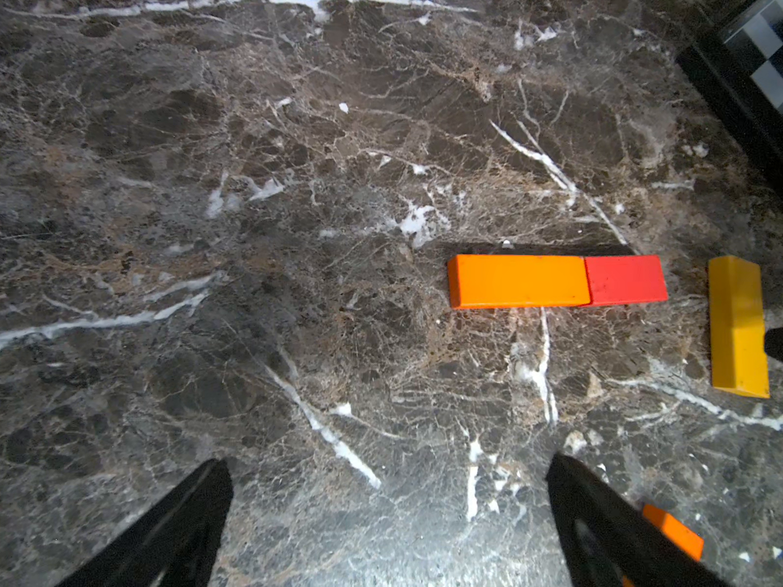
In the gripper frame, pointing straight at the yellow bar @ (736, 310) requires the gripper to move down.
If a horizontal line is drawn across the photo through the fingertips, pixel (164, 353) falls above it.
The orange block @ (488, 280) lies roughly 12.9 cm from the fingertips.
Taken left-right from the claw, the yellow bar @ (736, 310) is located 24.7 cm to the right.
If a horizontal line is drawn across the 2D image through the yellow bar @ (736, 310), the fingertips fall below it.
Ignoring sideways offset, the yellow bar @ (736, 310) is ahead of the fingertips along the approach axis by 13.5 cm.
